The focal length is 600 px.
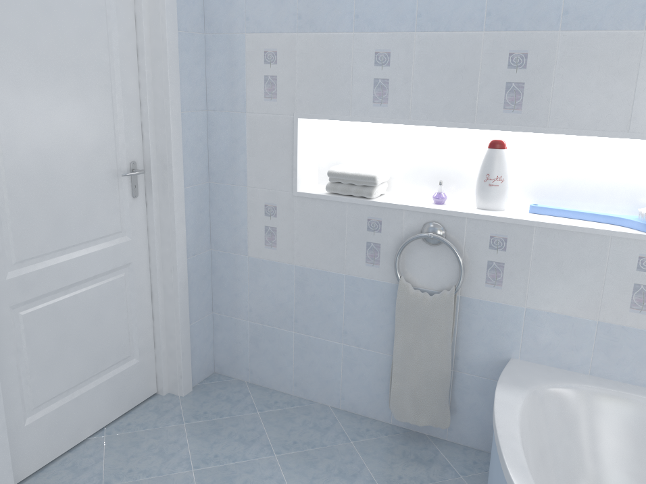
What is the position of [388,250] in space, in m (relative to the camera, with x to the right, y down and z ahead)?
(0.27, 0.04, 2.50)

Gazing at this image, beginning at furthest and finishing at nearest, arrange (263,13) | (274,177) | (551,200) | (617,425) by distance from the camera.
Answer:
(274,177) > (263,13) > (551,200) > (617,425)

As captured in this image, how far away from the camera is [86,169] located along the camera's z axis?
91.4 inches

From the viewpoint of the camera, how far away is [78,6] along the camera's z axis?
7.15ft

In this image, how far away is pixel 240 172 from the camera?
8.99 ft

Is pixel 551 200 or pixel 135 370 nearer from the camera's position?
pixel 551 200

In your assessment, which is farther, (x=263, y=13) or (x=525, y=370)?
(x=263, y=13)

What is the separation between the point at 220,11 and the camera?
8.49 feet

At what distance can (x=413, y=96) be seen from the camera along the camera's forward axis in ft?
7.53

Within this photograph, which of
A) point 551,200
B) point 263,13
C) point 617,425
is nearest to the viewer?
point 617,425

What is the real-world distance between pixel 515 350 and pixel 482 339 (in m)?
0.13

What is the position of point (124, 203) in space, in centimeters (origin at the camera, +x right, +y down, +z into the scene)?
(-84, -16, 253)

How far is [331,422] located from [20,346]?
1.32 meters

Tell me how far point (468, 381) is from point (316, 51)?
1.48 m

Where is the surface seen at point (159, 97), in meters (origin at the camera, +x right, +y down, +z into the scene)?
(-0.69, -0.61, 2.51)

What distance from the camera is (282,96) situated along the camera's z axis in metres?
2.55

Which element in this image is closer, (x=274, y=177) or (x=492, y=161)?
(x=492, y=161)

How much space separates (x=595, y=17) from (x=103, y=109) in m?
1.81

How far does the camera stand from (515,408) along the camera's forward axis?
6.60 ft

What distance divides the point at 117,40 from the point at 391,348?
1.69m

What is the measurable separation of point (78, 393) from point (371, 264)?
1319mm

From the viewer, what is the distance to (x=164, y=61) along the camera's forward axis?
245cm

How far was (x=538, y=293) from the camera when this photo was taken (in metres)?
2.26
